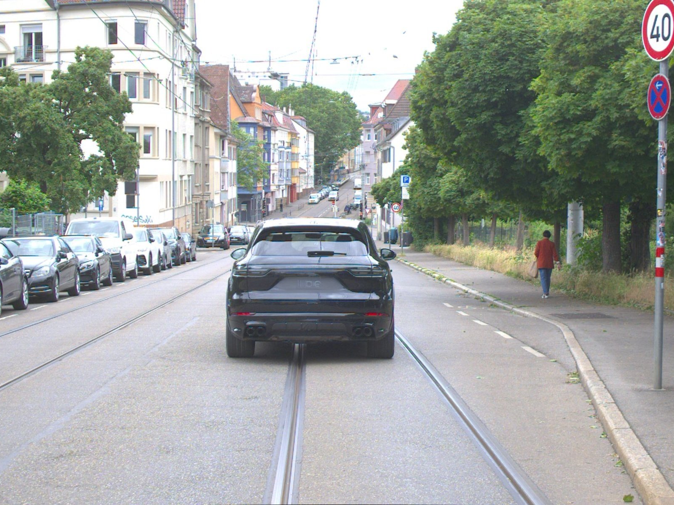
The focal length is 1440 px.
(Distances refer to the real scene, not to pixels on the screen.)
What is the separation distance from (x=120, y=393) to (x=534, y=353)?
22.1 ft

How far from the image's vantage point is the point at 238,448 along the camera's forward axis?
1048 cm

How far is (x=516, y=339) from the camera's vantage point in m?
21.3

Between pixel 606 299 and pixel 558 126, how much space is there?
7.85 metres

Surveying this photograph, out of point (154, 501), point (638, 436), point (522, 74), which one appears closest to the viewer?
point (154, 501)

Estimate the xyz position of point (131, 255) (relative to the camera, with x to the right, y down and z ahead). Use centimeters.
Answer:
(-609, 9, 4281)

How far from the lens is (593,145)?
24.3m

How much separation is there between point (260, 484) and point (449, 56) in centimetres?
2359

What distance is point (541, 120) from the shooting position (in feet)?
96.2

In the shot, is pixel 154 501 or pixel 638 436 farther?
pixel 638 436

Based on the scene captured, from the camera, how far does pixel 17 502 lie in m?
8.29

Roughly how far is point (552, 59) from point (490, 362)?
1305 centimetres

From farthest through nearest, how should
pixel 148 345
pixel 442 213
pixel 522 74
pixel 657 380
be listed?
1. pixel 442 213
2. pixel 522 74
3. pixel 148 345
4. pixel 657 380

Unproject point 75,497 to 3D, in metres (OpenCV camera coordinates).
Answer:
(-1.54, 1.43, 8.49)

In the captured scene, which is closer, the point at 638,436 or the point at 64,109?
the point at 638,436

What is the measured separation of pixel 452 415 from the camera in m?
12.3

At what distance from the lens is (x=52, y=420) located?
1176cm

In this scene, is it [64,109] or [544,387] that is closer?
[544,387]

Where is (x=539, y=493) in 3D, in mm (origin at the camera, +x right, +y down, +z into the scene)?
(1235, 1463, 8807)

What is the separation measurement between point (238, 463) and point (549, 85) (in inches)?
692

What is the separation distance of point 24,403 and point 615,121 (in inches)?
530

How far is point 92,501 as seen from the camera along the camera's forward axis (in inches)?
331

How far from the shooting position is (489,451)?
10.4 metres
